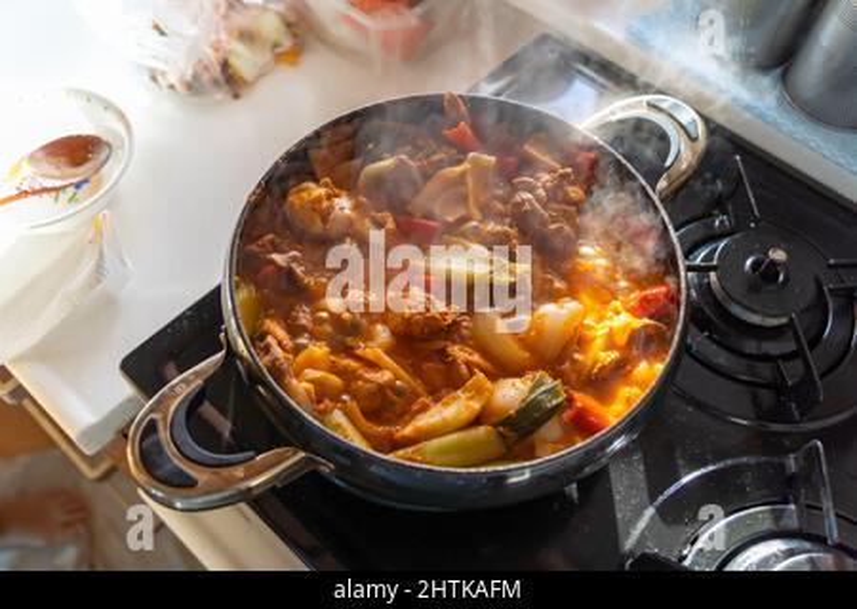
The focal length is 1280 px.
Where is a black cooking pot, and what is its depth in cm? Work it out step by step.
Location: (362, 461)
Endpoints: (162, 501), (705, 141)
Size in pixels = √((705 − 162)² + (501 − 141)²) = 651 px
Real size ≈ 40.8 cm
Distance = focal length × real size ÷ size in pixels = 1280 × 40.8 ÷ 651 = 80.2 cm
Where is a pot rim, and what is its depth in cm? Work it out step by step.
Location: (419, 467)
Endpoints: (225, 273), (686, 326)
Size in pixels = √((686 − 225)² + (326 − 273)²) = 464 px
Real size ≈ 30.1 cm
Distance = focal length × real size ÷ size in pixels = 1280 × 30.1 ÷ 464 = 83.0 cm
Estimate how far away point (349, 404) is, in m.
0.85
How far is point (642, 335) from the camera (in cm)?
88.5
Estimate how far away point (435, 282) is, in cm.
90.9
